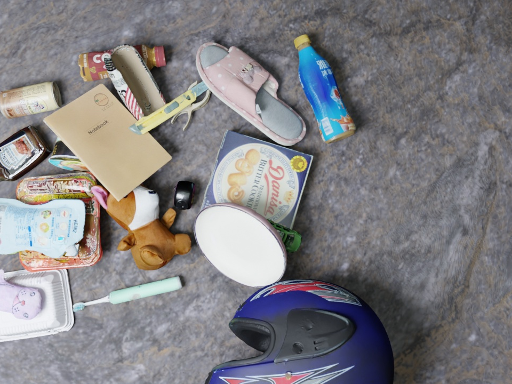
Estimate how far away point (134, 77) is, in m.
0.930
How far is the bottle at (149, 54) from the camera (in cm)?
100.2
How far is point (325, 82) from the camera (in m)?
0.933
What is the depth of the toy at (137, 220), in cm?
94.4
